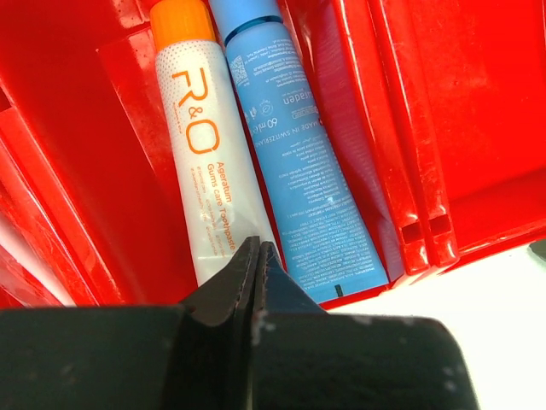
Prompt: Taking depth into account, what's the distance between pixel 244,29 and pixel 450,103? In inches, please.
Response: 4.5

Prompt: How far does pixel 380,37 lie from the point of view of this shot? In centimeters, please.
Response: 10.0

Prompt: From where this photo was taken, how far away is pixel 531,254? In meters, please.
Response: 0.211

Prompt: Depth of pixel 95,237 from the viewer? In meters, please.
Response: 0.115

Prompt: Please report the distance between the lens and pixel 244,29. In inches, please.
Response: 5.3

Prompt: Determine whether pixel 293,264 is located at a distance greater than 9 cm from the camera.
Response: Yes

